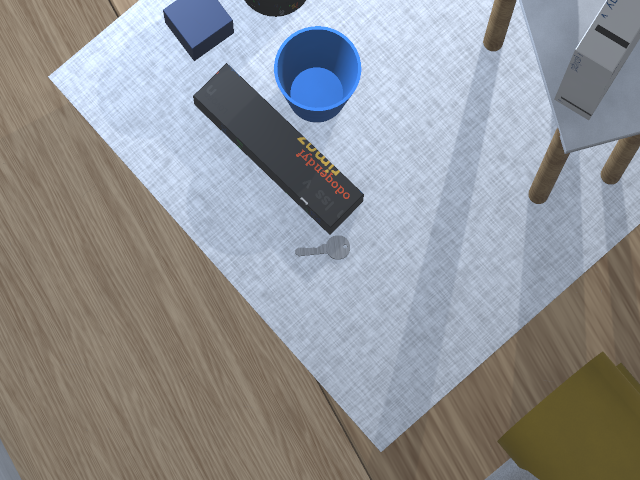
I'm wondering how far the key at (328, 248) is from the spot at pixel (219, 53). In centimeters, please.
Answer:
22 centimeters
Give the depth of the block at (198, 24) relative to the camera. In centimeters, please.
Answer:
241 centimeters
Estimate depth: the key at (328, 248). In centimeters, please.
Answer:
242 centimeters
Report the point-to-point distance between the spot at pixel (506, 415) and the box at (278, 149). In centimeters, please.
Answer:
33 centimeters
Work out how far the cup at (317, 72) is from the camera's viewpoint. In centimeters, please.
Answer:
245 centimeters
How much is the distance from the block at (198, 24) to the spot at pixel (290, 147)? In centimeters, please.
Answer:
15 centimeters
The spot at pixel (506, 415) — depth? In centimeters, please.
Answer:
239 centimeters
